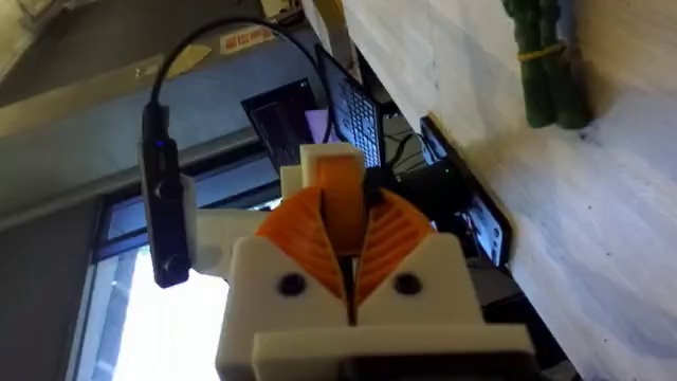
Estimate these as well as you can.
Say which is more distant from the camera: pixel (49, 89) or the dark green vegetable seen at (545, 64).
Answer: Pixel (49, 89) sits farther back.
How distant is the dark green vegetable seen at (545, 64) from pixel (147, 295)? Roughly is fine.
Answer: That's roughly 4.0 metres.
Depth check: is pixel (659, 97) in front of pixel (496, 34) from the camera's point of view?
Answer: Yes.
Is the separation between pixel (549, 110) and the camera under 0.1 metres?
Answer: No.
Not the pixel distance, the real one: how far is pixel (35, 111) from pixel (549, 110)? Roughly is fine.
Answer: About 4.4 metres, straight-line.
